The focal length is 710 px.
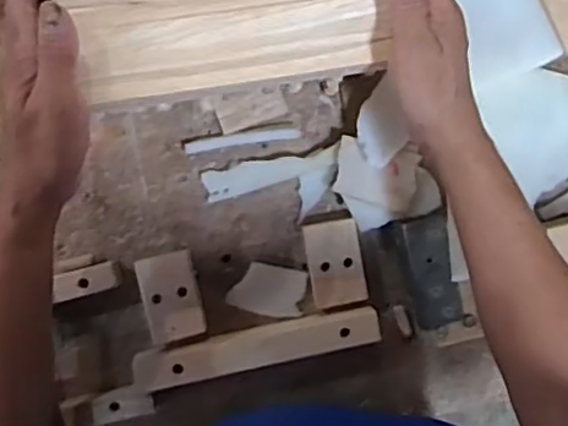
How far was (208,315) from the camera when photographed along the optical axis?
2.219 ft

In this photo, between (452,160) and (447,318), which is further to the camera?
(447,318)

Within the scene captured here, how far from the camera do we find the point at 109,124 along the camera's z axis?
66.1 centimetres

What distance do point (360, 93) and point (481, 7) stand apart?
0.455 feet

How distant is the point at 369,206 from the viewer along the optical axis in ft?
2.12

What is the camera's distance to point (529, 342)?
17.96 inches

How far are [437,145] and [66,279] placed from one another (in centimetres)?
35.3

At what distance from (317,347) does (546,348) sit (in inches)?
9.30

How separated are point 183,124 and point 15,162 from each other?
215 millimetres

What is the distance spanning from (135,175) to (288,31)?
23.7cm

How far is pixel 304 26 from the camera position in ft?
1.67

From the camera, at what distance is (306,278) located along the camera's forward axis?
26.54 inches

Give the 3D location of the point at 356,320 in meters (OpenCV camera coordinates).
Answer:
(0.066, 0.097, 0.643)

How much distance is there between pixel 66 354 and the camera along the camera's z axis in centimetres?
68.0

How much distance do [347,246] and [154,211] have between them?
0.18 metres

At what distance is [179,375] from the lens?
63.8 centimetres

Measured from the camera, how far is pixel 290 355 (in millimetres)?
633

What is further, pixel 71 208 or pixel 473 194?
pixel 71 208

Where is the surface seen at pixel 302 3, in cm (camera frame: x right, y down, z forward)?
(1.4, -15.0, 50.8)

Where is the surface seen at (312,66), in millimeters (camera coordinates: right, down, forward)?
(21, -106, 517)

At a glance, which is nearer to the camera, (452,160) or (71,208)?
(452,160)
